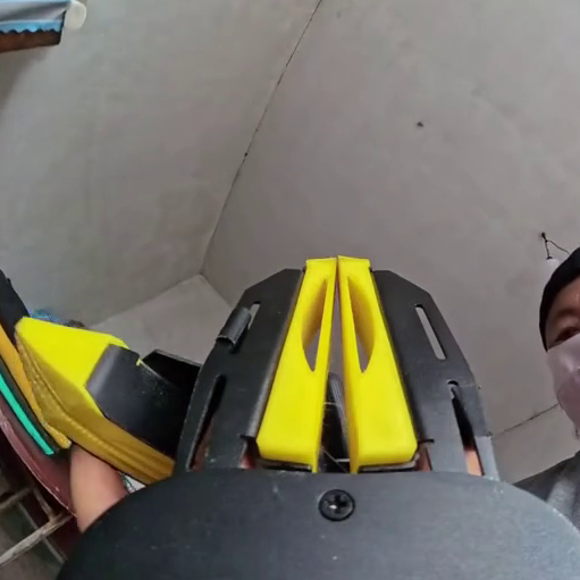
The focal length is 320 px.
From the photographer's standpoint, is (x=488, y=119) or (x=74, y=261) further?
(x=74, y=261)

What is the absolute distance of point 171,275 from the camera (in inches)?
126.72

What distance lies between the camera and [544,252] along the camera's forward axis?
154.5 cm

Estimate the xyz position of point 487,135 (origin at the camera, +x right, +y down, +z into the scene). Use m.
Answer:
(1.136, -0.892, 1.472)

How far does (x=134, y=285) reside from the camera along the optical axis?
2.837 m

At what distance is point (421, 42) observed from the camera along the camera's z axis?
1429mm

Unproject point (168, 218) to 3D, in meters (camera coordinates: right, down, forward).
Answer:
(-1.024, -0.577, 2.523)

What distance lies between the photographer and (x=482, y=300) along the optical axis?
1933mm

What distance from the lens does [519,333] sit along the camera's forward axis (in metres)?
1.857

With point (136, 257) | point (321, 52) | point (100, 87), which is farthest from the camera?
point (136, 257)

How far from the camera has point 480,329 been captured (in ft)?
6.657

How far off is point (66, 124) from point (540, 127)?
2.568 metres

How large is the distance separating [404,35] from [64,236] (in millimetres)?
2522

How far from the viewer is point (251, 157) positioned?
2.576m

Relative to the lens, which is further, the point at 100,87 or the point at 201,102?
the point at 201,102

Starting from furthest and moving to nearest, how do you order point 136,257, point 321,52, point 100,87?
point 136,257 > point 321,52 > point 100,87

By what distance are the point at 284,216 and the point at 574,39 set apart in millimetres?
2444

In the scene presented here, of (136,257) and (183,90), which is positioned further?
(136,257)

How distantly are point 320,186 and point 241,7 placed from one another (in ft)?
4.499

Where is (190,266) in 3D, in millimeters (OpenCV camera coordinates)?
(-1085, -245, 3359)

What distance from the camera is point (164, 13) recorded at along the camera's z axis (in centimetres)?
115.5

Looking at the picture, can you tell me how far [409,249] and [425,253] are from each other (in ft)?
0.393

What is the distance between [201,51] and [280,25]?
60.9 centimetres
